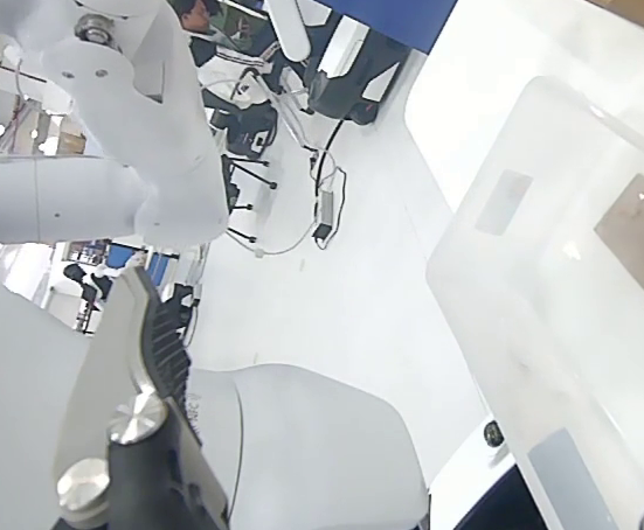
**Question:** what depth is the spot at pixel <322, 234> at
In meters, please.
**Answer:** The depth is 3.236 m.

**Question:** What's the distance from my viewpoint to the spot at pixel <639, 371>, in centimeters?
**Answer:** Estimated at 35.8 cm.

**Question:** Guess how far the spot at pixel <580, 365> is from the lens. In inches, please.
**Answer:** About 16.1 in from the camera.

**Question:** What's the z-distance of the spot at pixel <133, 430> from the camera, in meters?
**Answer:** It's 0.088 m away.

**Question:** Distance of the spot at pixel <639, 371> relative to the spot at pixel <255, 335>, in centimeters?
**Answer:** Estimated: 347.2 cm.

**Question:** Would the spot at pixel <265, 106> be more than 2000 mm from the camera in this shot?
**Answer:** yes

